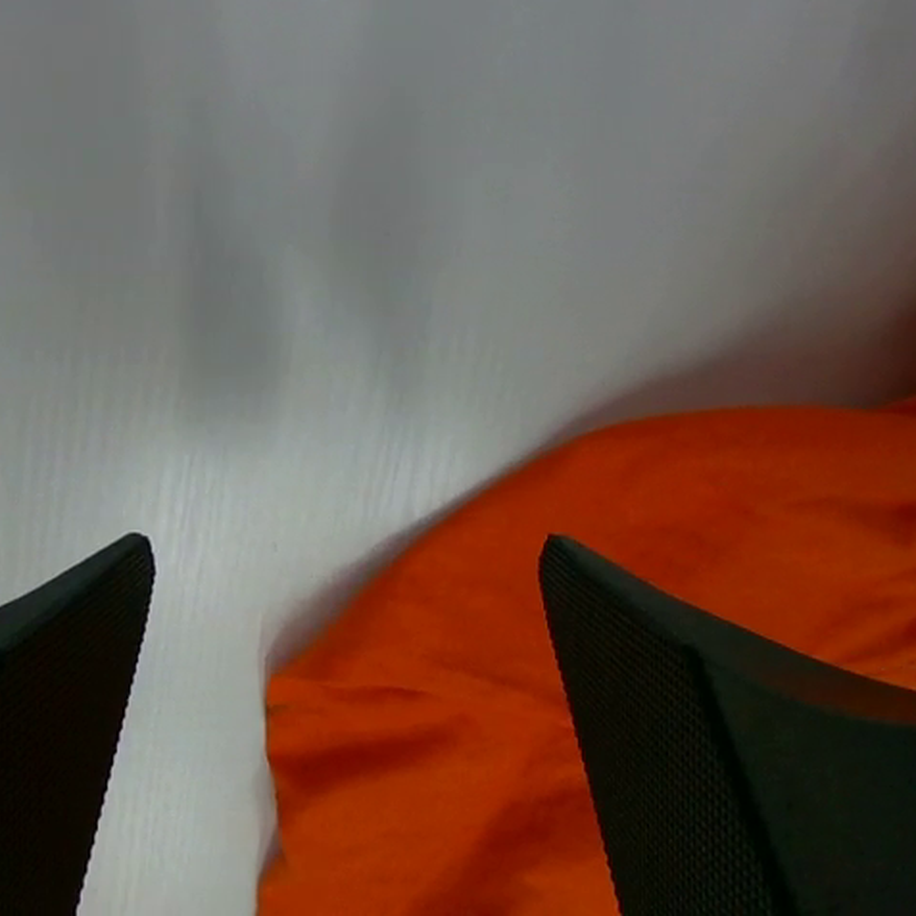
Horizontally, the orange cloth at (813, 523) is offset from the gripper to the right.
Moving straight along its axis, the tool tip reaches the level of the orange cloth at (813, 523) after 6.9 centimetres.
